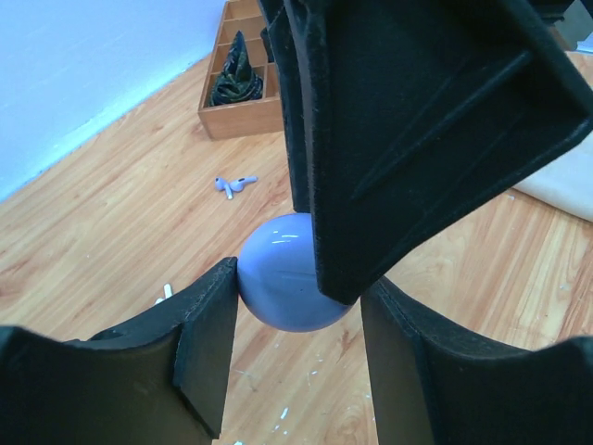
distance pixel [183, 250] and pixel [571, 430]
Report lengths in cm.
~38.9 centimeters
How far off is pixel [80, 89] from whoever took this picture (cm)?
Somewhere near 54.9 centimeters.
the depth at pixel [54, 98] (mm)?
The camera is 527 millimeters from pixel [54, 98].
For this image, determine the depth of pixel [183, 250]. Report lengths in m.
0.393 meters or so.
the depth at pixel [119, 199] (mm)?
461 millimeters from the camera.
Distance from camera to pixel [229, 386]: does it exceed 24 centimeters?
Yep
